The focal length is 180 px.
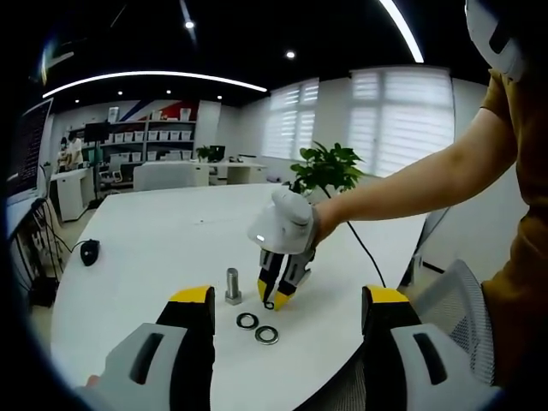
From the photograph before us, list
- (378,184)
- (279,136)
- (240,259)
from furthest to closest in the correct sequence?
(279,136) > (240,259) > (378,184)

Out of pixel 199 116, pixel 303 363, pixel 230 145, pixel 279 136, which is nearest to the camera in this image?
pixel 303 363

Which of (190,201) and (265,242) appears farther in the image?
(190,201)

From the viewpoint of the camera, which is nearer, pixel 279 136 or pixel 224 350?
pixel 224 350

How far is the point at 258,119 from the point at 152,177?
3.95 m

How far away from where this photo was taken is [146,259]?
0.33 metres

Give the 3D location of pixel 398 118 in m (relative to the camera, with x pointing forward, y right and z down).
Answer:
(1.792, 1.545, -1.213)

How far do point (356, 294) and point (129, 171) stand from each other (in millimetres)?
4931

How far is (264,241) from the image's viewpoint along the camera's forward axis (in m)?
0.21

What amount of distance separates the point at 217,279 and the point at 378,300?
12.82 inches

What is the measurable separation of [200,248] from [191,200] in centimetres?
47.4

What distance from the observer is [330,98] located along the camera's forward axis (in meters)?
2.58

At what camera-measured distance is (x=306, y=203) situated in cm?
20.5

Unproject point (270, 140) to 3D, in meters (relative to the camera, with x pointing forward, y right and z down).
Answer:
(3.915, -0.247, -1.592)

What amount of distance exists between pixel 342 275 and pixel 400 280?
0.571 ft

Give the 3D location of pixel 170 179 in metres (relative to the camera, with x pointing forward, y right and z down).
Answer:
(1.057, -0.748, -0.214)

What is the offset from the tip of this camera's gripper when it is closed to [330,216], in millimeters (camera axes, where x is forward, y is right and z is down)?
(141, 69, -51)

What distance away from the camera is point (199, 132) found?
14.304 feet

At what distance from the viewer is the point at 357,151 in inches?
92.73

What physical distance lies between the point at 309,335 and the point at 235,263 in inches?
9.38

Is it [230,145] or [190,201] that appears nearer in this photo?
[190,201]

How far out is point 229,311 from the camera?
0.865 feet

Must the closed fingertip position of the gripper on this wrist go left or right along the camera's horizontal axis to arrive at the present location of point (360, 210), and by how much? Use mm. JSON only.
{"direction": "right", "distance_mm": 115}

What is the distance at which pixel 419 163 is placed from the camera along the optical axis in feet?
0.70

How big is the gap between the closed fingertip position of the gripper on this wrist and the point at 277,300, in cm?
17.5

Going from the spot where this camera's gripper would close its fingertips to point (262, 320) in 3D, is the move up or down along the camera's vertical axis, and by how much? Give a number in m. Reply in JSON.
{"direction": "down", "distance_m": 0.120}

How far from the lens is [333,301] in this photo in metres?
0.31
